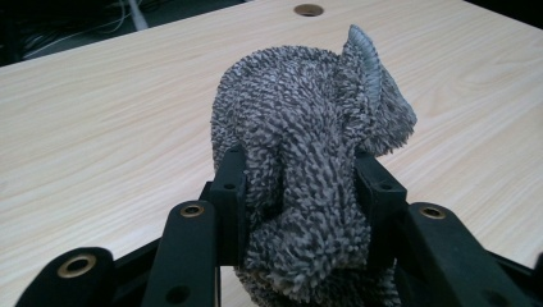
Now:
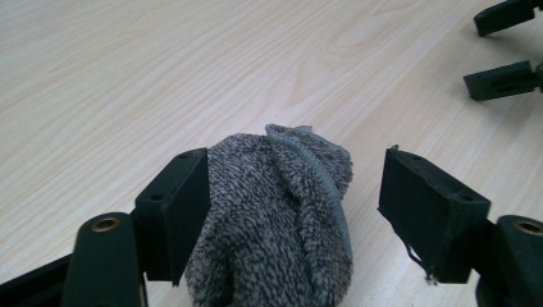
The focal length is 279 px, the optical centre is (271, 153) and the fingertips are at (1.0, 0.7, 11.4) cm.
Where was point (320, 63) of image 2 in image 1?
[452, 91]
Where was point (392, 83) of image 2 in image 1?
[516, 114]
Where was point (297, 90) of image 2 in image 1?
[435, 106]
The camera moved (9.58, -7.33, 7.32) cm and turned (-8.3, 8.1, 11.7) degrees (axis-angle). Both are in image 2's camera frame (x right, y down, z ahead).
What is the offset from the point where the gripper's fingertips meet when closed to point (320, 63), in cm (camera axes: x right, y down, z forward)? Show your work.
Match in image 1: (452, 91)
Lens distortion: small
Without the rotation = (452, 91) rotated by (8.3, -8.1, -11.7) degrees = (389, 22)
Shift in x = 389 - 320 = 69 px
Pixels from centre = 389 - 271 = 118 px
Depth = (focal length × move right - pixels from centre × move ahead) / shift = (279 × 9.58 - 118 × 7.32) / 69 = (2672.82 - 863.76) / 69 = 1809.06 / 69 = 26.2 cm
Right of the camera = (x - centre x) × depth / focal length = (320 - 271) × 26.2 / 279 = 4.6 cm
Down from the camera = (y - centre y) × depth / focal length = (63 - 153) × 26.2 / 279 = -8.5 cm
Offset = (right, down, depth) - fingertips = (4.6, -8.5, 26.2) - (1.0, 0.7, 11.4) = (3.6, -9.2, 14.8) cm
Would the fingertips close on that exact spot? no
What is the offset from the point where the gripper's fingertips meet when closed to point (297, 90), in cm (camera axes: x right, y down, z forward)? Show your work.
Match in image 1: (435, 106)
Lens distortion: small
Without the rotation = (435, 106) rotated by (8.3, -8.1, -11.7) degrees = (375, 40)
Shift in x = 375 - 297 = 78 px
Pixels from centre = 375 - 271 = 104 px
Depth = (focal length × move right - pixels from centre × move ahead) / shift = (279 × 9.58 - 104 × 7.32) / 78 = (2672.82 - 761.28) / 78 = 1911.54 / 78 = 24.5 cm
Right of the camera = (x - centre x) × depth / focal length = (297 - 271) × 24.5 / 279 = 2.3 cm
Down from the camera = (y - centre y) × depth / focal length = (90 - 153) × 24.5 / 279 = -5.5 cm
Offset = (right, down, depth) - fingertips = (2.3, -5.5, 24.5) - (1.0, 0.7, 11.4) = (1.3, -6.2, 13.1) cm
Would the fingertips close on that exact spot? no
